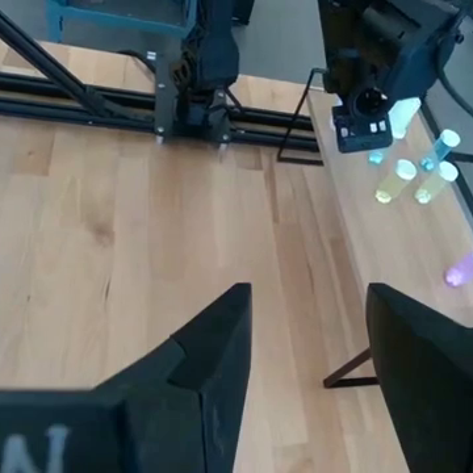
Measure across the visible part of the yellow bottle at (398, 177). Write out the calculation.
Real size ~ 6.5 cm
Endpoints: (378, 201), (411, 163)
Apparent size = sqrt((411 - 378)**2 + (201 - 163)**2) = 50 px
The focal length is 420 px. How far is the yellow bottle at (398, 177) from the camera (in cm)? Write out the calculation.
Distance from the camera = focal length * real size / apparent size = 420 * 6.5 / 50 = 54.6 cm
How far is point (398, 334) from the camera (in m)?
0.084
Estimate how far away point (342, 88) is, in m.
0.443
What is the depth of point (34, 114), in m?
0.645
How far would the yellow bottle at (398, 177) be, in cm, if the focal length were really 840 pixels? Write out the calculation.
Distance from the camera = focal length * real size / apparent size = 840 * 6.5 / 50 = 109.2 cm
